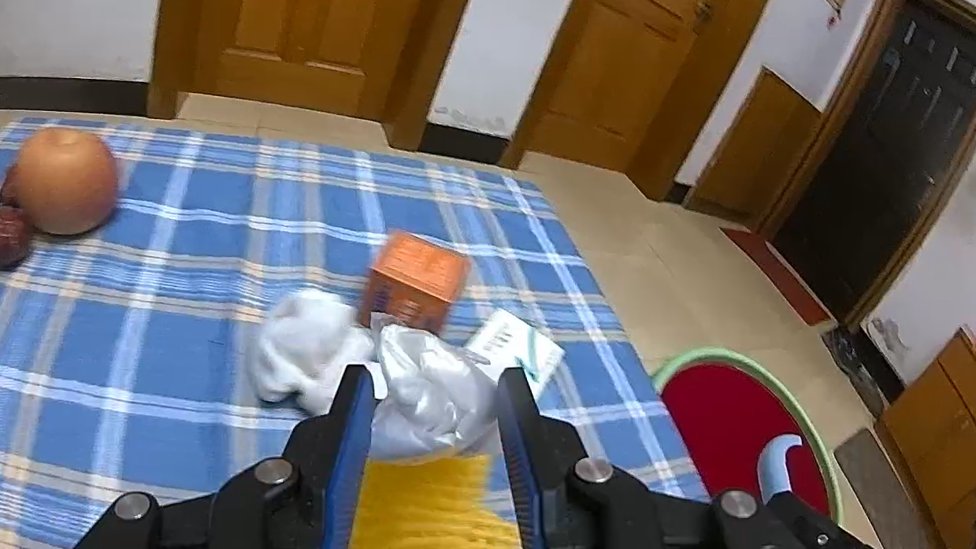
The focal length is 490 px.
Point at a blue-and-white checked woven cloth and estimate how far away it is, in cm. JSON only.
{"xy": [53, 365], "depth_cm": 18.2}
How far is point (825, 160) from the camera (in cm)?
219.9
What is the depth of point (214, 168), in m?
0.350
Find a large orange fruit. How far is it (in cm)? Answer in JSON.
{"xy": [67, 182], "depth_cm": 22.0}
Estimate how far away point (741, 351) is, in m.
1.471
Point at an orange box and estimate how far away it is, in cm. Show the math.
Pixel: (420, 283)
Edge pixels: (367, 273), (454, 302)
Apparent size = sqrt((454 - 367)^2 + (302 - 273)^2) = 92 px
Physical size ≈ 4.9 cm
Distance = focal length * physical size / apparent size = 490 * 4.9 / 92 = 26.1 cm
